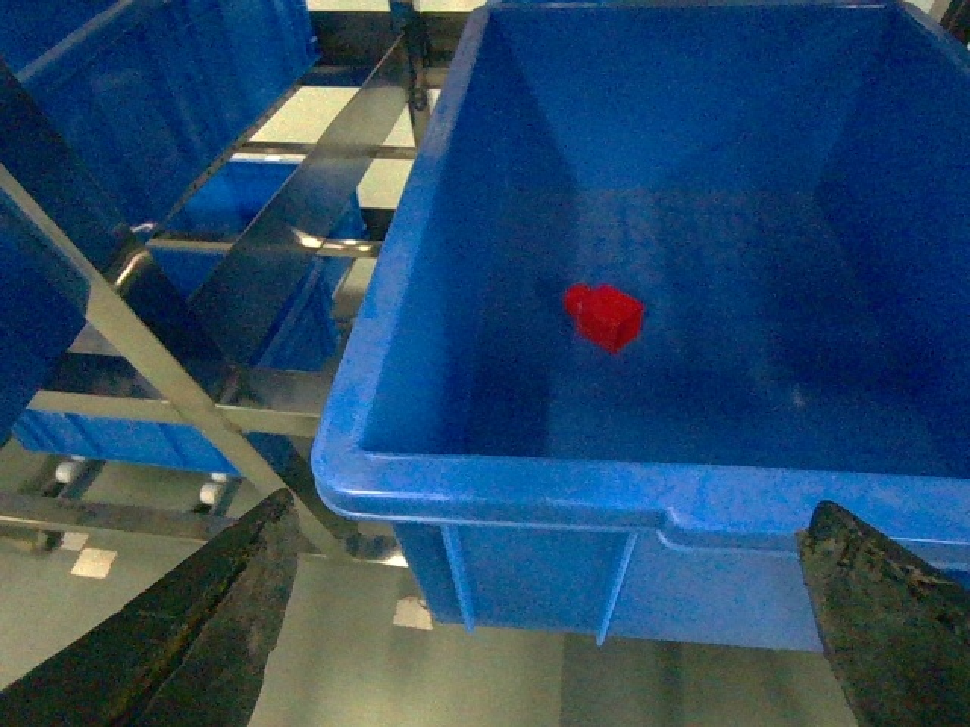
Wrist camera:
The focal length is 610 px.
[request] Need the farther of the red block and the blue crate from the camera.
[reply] red block
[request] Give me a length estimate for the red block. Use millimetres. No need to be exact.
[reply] 64
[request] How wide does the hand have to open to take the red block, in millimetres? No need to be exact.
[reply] 45
